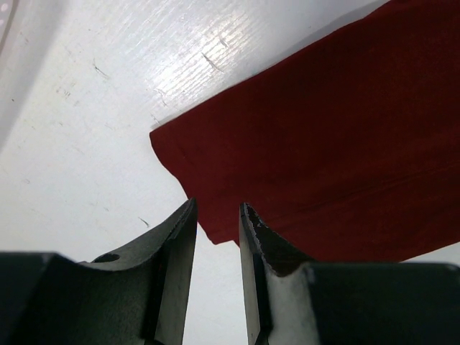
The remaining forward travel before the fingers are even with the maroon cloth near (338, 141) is 76 mm.
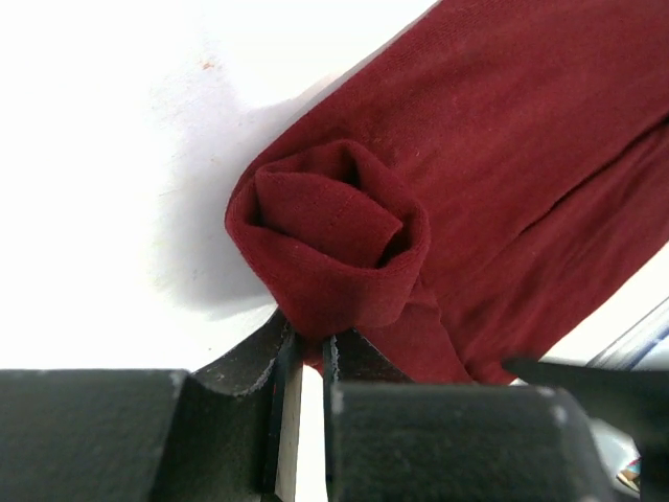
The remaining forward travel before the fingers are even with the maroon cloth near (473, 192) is 43 mm.
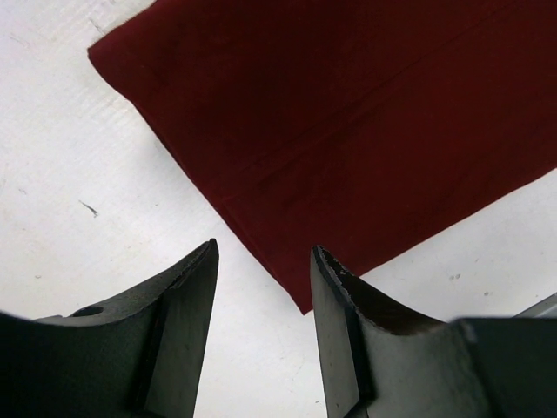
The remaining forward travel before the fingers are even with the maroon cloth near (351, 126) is 95 mm.
